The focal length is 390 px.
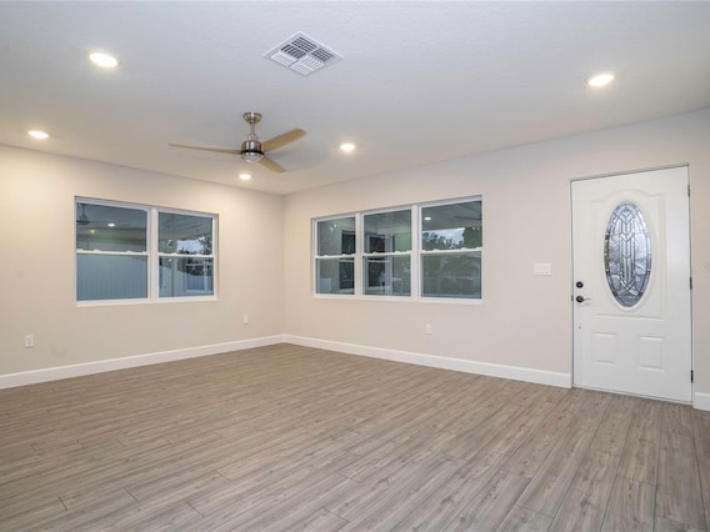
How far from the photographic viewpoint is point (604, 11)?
2.31m

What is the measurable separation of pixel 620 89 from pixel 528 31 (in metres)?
1.35

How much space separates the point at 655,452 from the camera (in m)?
2.79

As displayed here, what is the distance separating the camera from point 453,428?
320 cm

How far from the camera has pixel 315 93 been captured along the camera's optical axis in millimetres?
3244

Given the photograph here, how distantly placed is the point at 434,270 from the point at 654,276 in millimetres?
2449

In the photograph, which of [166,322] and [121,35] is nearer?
[121,35]

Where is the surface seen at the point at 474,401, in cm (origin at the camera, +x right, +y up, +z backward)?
(116, -132, -387)

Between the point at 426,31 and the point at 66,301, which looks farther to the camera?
the point at 66,301

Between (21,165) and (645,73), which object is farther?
(21,165)

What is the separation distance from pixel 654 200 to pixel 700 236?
51 centimetres

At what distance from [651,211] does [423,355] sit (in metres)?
3.06

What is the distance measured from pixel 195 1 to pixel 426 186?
3.82 metres

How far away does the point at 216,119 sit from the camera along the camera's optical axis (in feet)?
12.3

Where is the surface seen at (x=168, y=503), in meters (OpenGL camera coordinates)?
(-1.03, -1.31, -2.15)

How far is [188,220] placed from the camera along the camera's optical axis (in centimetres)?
613

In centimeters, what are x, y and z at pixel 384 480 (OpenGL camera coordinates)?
(18, -131, -241)

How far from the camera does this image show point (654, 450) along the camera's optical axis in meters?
2.83

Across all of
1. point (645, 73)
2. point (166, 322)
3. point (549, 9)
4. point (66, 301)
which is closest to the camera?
point (549, 9)

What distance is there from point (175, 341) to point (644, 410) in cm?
572

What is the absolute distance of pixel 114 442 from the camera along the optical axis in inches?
116

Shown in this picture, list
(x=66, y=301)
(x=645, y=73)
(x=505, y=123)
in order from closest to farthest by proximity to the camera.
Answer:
(x=645, y=73) < (x=505, y=123) < (x=66, y=301)

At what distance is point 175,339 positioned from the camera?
5797 millimetres
